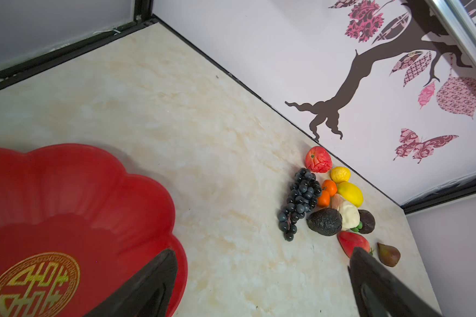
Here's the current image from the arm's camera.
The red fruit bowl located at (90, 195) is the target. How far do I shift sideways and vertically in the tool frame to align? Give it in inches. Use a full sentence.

To line the gripper up with the red fruit bowl located at (90, 195) in its own frame, it should move 8.2 inches left and 2.1 inches down.

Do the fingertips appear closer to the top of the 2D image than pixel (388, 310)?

Yes.

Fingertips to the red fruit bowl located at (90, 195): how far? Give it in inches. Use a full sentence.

The gap from the gripper tips to the red fruit bowl located at (90, 195) is around 9.6 inches.

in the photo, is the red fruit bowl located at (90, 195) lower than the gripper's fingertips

No.

